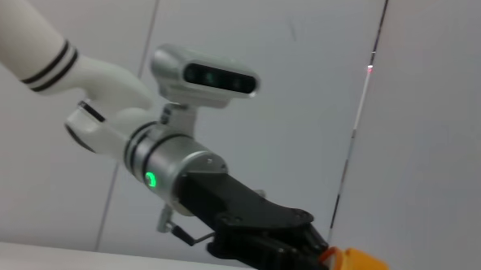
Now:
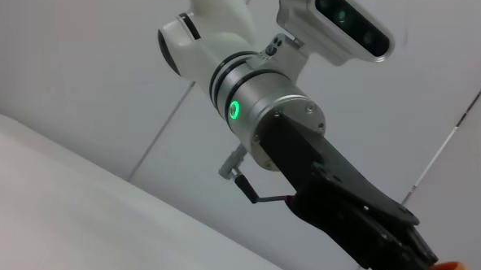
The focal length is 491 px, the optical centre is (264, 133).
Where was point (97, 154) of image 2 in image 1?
[57, 238]
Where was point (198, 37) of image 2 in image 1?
[102, 119]
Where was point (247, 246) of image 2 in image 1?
[226, 264]
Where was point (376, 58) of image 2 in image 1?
[248, 94]
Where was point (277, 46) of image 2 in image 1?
[168, 115]
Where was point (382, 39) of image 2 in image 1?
[248, 80]
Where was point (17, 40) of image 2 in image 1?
out of view
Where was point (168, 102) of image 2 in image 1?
[105, 166]
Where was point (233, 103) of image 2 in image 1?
[147, 174]
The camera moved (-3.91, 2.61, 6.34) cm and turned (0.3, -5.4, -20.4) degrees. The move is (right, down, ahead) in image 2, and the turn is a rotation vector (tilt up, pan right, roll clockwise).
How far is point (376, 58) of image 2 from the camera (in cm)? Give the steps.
Same point in image 1: (248, 94)
Lens distortion: small
Corrected for the turn = (248, 94) rotated by (-0.3, 5.4, 20.4) degrees = (308, 101)
Shift in x = 308 - 376 = -68 px
Pixels from centre = 308 - 264 = 44 px
Depth = (focal length × move right - pixels from centre × move ahead) / shift = (491 × (-3.91) - 44 × 6.34) / (-68) = (-1919.81 - 278.96) / (-68) = -2198.77 / (-68) = 32.3 cm
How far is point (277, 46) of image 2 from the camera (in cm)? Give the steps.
Same point in image 1: (168, 115)
Lens distortion: small
Corrected for the turn = (168, 115) rotated by (-0.3, 5.4, 20.4) degrees = (226, 94)
Shift in x = 226 - 277 = -51 px
Pixels from centre = 226 - 264 = -38 px
Depth = (focal length × move right - pixels from centre × move ahead) / shift = (491 × (-3.91) - (-38) × 6.34) / (-51) = (-1919.81 - (-240.92)) / (-51) = -1678.89 / (-51) = 32.9 cm
